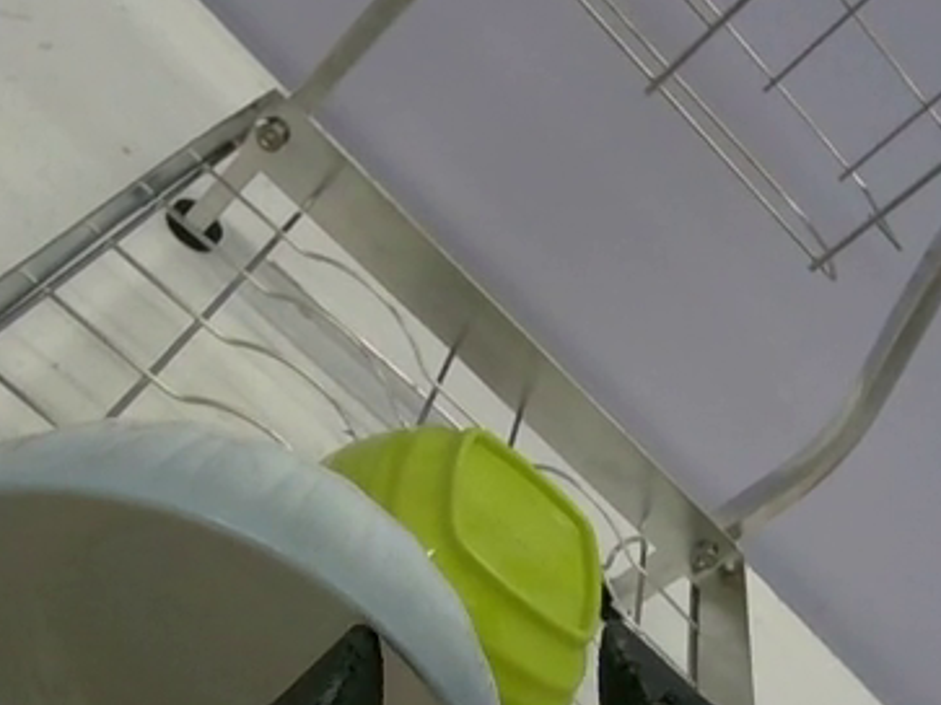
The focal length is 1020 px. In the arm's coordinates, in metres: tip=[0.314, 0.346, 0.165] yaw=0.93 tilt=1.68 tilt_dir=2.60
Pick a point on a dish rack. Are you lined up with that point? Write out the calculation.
Dish rack: pixel (159, 333)
Going straight down, the gripper lands at: (451, 656)
Gap right in the image ≈ -0.030 m
Gap up in the image ≈ 0.223 m
Image right, in the arm's axes = (cos(yaw), sin(yaw)) = (cos(0.93), sin(0.93)) = (0.598, 0.802)
Image up, in the arm's axes = (-sin(yaw), cos(yaw)) = (-0.802, 0.598)
Move = gap right * image right + gap up * image up = -0.030 * (0.598, 0.802) + 0.223 * (-0.802, 0.598) = (-0.197, 0.109) m
Goal = tip + move = (0.314, 0.346) + (-0.197, 0.109) = (0.117, 0.455) m
Length of the move = sqrt((-0.197)^2 + 0.109^2) = 0.225 m
Lined up (within 0.02 m)? 0.225 >= 0.02, so no
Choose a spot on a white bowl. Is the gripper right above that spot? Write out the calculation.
White bowl: pixel (84, 600)
Going straight down, the gripper lands at: (451, 656)
Gap right in the image ≈ -0.046 m
Gap up in the image ≈ 0.003 m
Image right, in the arm's axes = (cos(yaw), sin(yaw)) = (cos(0.93), sin(0.93)) = (0.598, 0.802)
Image up, in the arm's axes = (-sin(yaw), cos(yaw)) = (-0.802, 0.598)
Move = gap right * image right + gap up * image up = -0.046 * (0.598, 0.802) + 0.003 * (-0.802, 0.598) = (-0.030, -0.035) m
Goal = tip + move = (0.314, 0.346) + (-0.030, -0.035) = (0.284, 0.311) m
Length of the move = sqrt((-0.030)^2 + (-0.035)^2) = 0.046 m
Lined up (within 0.02 m)? 0.046 >= 0.02, so no
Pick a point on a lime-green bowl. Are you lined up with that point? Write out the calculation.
Lime-green bowl: pixel (493, 522)
Going straight down, the gripper lands at: (451, 656)
Gap right in the image ≈ 0.057 m
Gap up in the image ≈ 0.113 m
Image right, in the arm's axes = (cos(yaw), sin(yaw)) = (cos(0.93), sin(0.93)) = (0.598, 0.802)
Image up, in the arm's axes = (-sin(yaw), cos(yaw)) = (-0.802, 0.598)
Move = gap right * image right + gap up * image up = 0.057 * (0.598, 0.802) + 0.113 * (-0.802, 0.598) = (-0.057, 0.113) m
Goal = tip + move = (0.314, 0.346) + (-0.057, 0.113) = (0.257, 0.459) m
Length of the move = sqrt((-0.057)^2 + 0.113^2) = 0.127 m
Lined up (within 0.02 m)? 0.127 >= 0.02, so no
